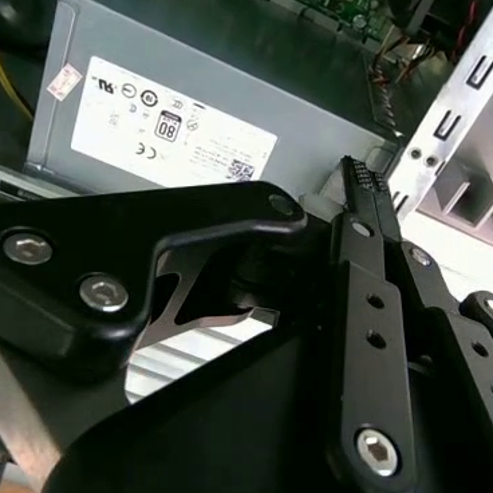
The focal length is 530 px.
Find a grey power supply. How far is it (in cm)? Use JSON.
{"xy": [185, 82], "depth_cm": 20.7}
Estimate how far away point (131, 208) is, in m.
0.093
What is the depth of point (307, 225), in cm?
12.2
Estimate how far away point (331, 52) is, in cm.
29.0
